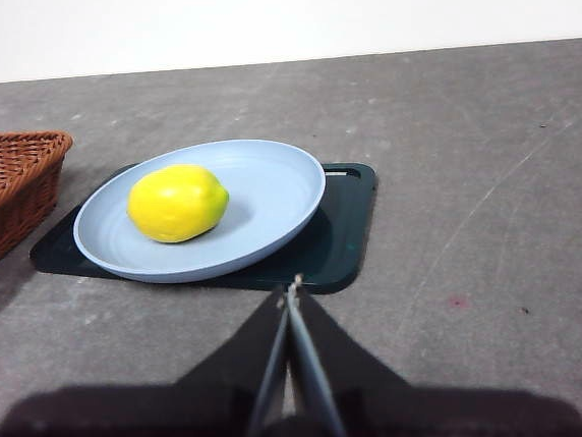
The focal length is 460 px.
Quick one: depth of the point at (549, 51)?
Looks like 61.7 cm.
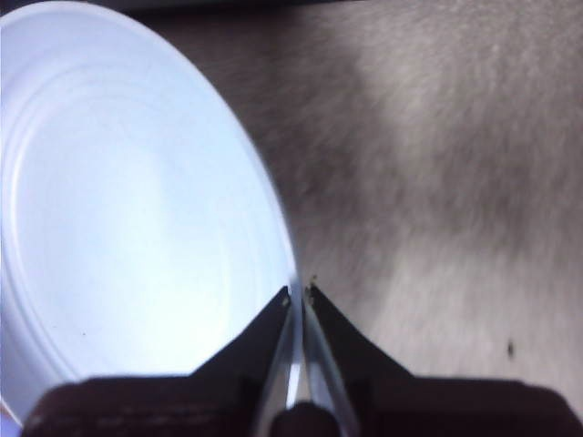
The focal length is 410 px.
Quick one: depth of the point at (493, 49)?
Looks like 13.8 cm.
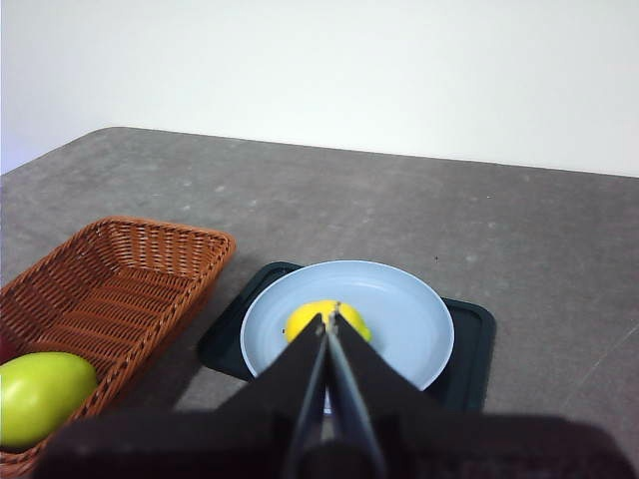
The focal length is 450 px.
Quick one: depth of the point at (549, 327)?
Looks like 45.1 cm.
